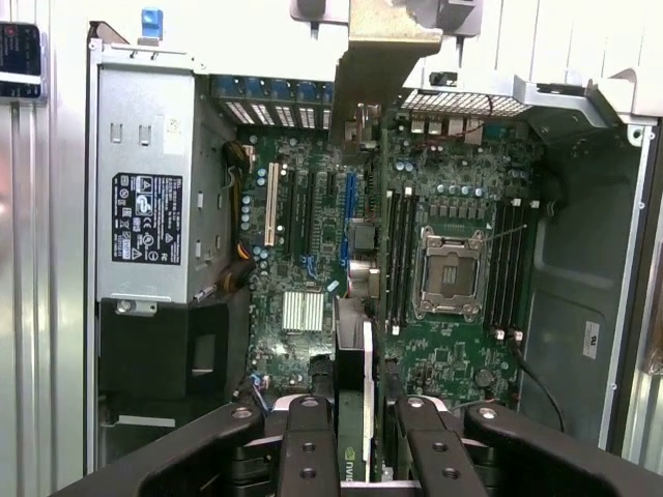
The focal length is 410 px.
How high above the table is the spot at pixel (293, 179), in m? 0.017 metres
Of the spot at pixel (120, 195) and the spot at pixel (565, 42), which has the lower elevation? The spot at pixel (565, 42)
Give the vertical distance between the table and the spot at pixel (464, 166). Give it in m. 0.016 metres
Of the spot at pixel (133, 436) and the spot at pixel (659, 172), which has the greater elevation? The spot at pixel (659, 172)
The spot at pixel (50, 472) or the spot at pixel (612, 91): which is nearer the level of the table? The spot at pixel (50, 472)
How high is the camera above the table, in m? 0.451 metres
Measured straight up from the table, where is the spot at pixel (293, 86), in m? 0.129 metres
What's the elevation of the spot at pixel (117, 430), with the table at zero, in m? 0.137 metres
